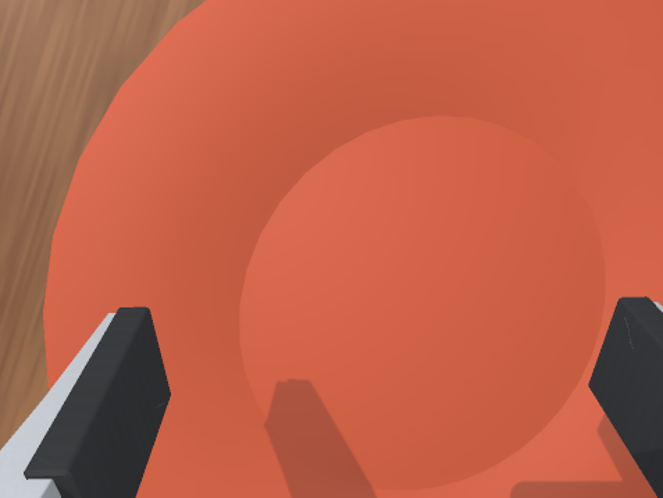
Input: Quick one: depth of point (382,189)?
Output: 13.5 cm.
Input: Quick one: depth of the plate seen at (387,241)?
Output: 13.8 cm.
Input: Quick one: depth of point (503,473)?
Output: 16.1 cm.
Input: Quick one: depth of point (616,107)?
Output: 13.7 cm.
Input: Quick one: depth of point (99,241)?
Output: 11.1 cm.
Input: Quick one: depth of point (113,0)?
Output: 11.6 cm.
